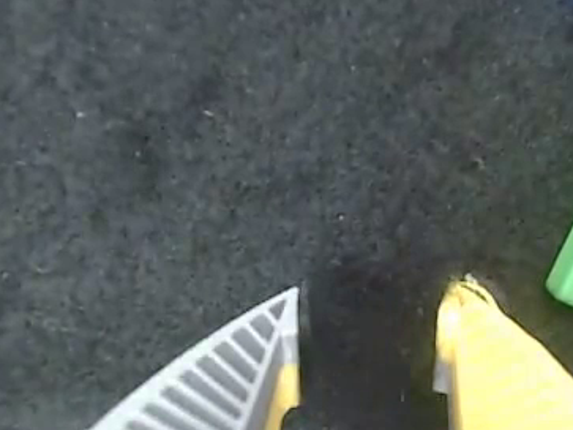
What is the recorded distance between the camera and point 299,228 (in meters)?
0.143

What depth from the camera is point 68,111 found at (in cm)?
14.3

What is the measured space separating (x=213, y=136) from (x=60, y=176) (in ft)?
0.104

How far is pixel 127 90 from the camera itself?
141 mm

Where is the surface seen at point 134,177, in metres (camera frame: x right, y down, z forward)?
(-0.030, -0.007, 0.144)

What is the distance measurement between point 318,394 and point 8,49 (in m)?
0.091

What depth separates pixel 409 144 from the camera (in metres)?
0.137

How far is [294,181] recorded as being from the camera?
0.463 ft

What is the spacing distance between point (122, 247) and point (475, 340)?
0.073 metres

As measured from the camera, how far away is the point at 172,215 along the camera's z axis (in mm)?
145

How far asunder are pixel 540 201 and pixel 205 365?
0.234ft

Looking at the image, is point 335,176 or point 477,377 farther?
point 335,176

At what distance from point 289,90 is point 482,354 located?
61mm

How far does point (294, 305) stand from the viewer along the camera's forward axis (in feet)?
0.414

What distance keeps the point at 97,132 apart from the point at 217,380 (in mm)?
60

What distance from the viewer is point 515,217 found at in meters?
0.137

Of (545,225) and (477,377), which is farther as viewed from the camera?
(545,225)

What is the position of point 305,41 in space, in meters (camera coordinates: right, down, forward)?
(0.004, -0.032, 0.135)

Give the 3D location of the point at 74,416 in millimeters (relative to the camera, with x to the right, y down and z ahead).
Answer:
(-44, 42, 157)

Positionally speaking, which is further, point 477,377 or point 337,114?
point 337,114

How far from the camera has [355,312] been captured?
14.5 cm
